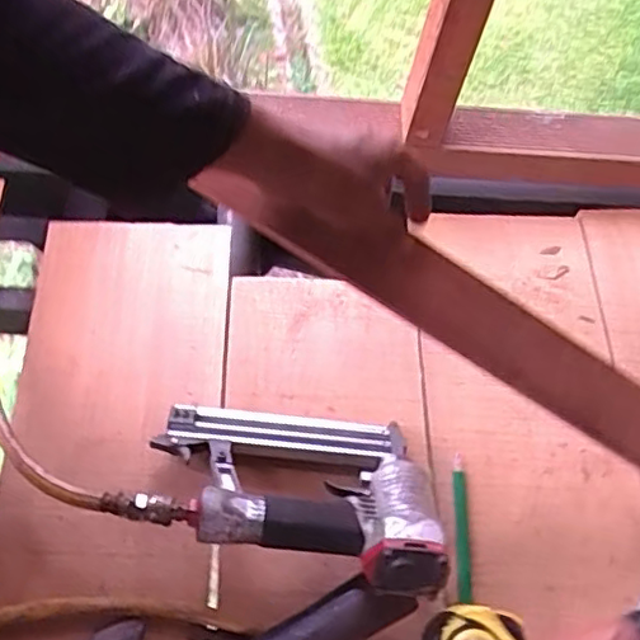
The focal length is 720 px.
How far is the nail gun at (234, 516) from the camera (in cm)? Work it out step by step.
Opposite edges: (180, 509), (445, 538)
Actual size: about 22.1 cm
Size in pixels = sqrt((445 - 180)^2 + (538 - 509)^2) = 267 px
Depth = focal length * actual size / size in pixels = 720 * 22.1 / 267 = 59.6 cm
